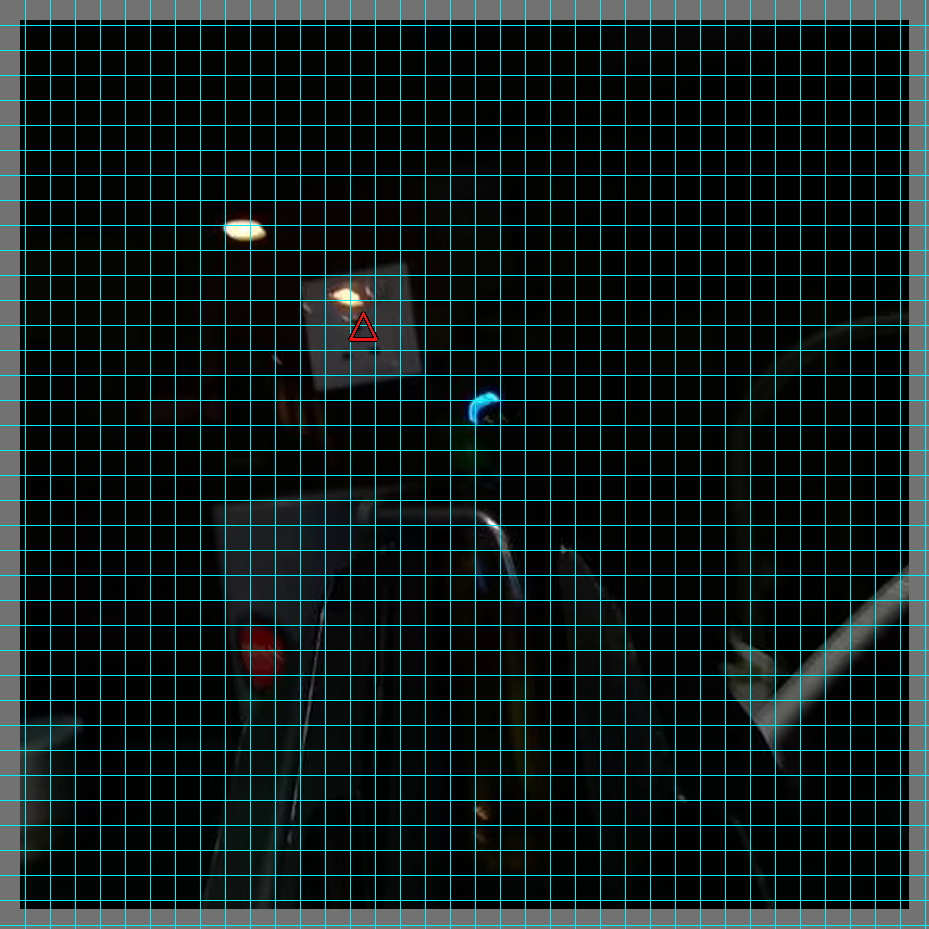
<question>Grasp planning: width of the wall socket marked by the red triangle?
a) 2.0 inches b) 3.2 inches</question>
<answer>b)</answer>
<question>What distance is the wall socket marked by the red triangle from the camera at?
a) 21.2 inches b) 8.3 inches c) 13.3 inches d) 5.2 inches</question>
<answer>a)</answer>
